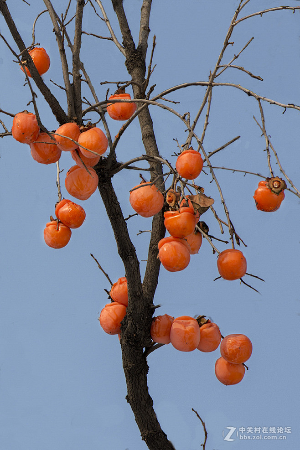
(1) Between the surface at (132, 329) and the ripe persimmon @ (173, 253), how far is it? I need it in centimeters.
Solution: It's about 26.6 centimeters.
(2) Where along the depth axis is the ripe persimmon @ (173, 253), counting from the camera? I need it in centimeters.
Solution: 143.9 centimeters or so.
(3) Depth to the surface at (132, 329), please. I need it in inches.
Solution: Roughly 63.6 inches.
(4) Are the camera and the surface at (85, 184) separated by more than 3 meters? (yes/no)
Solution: no
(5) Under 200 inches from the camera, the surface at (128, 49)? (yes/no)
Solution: yes
